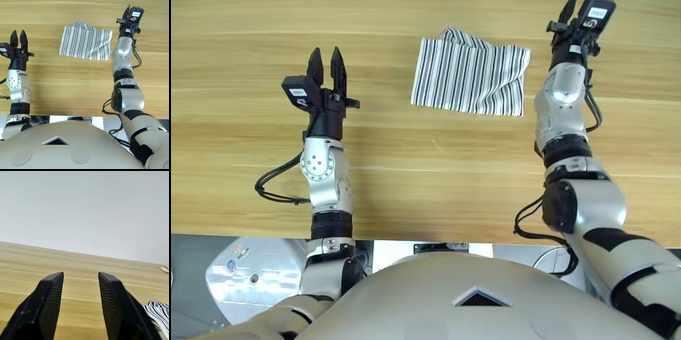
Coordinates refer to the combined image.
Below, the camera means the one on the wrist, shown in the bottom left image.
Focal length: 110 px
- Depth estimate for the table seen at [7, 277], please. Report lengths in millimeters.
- 268 millimeters
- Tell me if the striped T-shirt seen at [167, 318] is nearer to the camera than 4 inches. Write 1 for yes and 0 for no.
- 0
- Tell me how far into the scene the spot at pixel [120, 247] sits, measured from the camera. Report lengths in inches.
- 26.2 inches
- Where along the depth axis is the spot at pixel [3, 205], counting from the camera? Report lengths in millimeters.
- 516 millimeters
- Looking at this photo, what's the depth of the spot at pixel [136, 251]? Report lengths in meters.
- 0.685 meters
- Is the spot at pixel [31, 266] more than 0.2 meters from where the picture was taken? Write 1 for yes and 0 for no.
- 1
